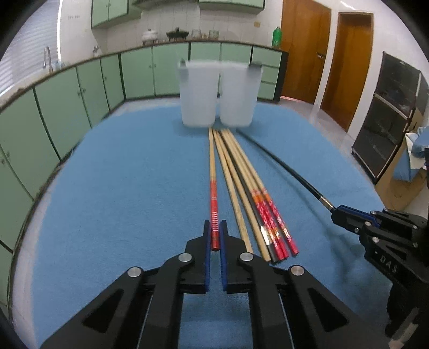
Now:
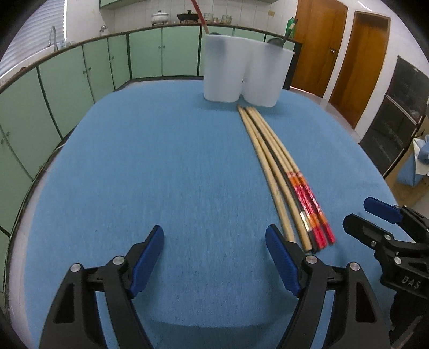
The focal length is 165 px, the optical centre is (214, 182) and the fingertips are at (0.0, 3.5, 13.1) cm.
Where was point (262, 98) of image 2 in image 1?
[238, 119]
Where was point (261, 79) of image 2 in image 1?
[234, 101]
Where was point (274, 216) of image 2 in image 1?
[235, 231]
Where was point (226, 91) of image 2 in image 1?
[202, 115]
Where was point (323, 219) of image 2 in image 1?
[285, 232]
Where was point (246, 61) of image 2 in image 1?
[216, 86]
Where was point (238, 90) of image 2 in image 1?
[213, 113]
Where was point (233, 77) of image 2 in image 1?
[206, 102]
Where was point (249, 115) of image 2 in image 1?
[222, 137]
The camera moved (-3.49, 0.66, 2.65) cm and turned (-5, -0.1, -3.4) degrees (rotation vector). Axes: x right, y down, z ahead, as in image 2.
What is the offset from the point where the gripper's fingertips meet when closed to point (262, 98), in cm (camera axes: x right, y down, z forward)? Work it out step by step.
Match in image 1: (238, 119)
Lens distortion: too large to triangulate
Estimated depth ≈ 26.1 cm
Right of the camera ≈ 8.7 cm
Down from the camera ≈ -15.1 cm
From the fingertips = (right, down, depth) - fingertips = (8.7, -15.1, 26.1) - (0.0, 3.5, 13.1) = (8.7, -18.6, 13.0) cm
Would the fingertips close on that exact spot? no
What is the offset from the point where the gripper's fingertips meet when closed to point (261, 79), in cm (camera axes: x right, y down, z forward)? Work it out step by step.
Match in image 1: (234, 101)
Lens distortion: too large to triangulate
Estimated depth ≈ 23.0 cm
Right of the camera ≈ 7.8 cm
Down from the camera ≈ -17.4 cm
From the fingertips = (right, down, depth) - fingertips = (7.8, -17.4, 23.0) - (0.0, 3.5, 13.1) = (7.8, -20.9, 9.9) cm
Would the fingertips close on that exact spot? no
